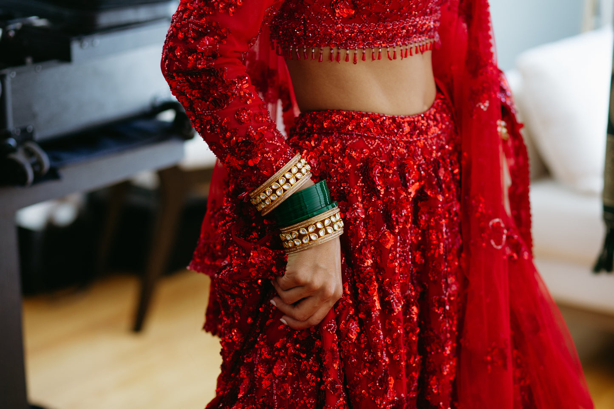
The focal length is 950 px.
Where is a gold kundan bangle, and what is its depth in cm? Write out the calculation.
Location: (281, 184)
Endpoints: (256, 206), (306, 162)
Size in the image = √((306 − 256)² + (206 − 162)²) = 67 px
True size ≈ 6.8 cm
Depth = focal length × true size / size in the image = 950 × 6.8 / 67 = 96.4 cm
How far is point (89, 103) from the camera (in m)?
1.567
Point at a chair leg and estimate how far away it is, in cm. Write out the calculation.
Location: (161, 235)
Endpoints: (138, 331), (177, 167)
Size in the image = √((177 − 138)² + (331 − 167)²) = 169 px
True size ≈ 40.2 cm
Depth = focal length × true size / size in the image = 950 × 40.2 / 169 = 226.0 cm
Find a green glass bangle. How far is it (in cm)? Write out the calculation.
Location: (303, 204)
Endpoints: (274, 218), (328, 190)
Size in the image = √((328 − 274)² + (218 − 190)²) = 61 px
True size ≈ 6.2 cm
Depth = focal length × true size / size in the image = 950 × 6.2 / 61 = 96.6 cm
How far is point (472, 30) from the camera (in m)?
1.172
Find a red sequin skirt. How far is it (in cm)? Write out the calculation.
Location: (375, 268)
Endpoints: (287, 406), (439, 91)
Size in the image = √((439 − 287)² + (406 − 91)²) = 350 px
True size ≈ 38.2 cm
Depth = focal length × true size / size in the image = 950 × 38.2 / 350 = 103.7 cm
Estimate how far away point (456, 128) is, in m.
1.170
